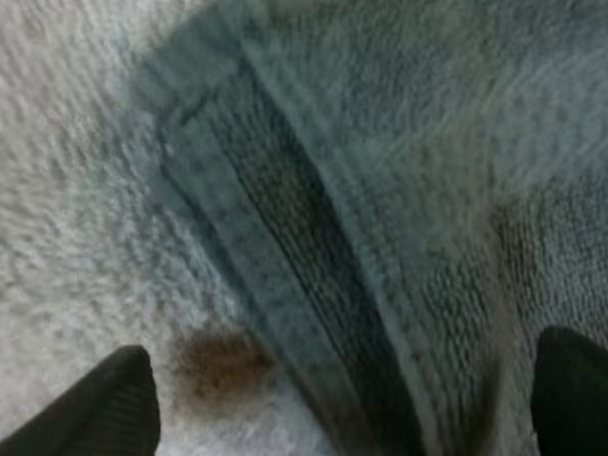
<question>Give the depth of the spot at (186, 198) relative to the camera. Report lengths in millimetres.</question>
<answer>121 millimetres</answer>
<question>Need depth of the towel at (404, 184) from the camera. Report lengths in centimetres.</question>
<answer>13.3 centimetres</answer>
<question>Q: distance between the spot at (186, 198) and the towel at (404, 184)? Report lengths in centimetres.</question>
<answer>4.6 centimetres</answer>
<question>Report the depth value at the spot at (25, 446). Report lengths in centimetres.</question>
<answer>7.0 centimetres</answer>
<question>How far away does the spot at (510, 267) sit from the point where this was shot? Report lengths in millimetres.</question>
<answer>145 millimetres</answer>
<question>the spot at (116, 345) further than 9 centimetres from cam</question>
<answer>Yes</answer>
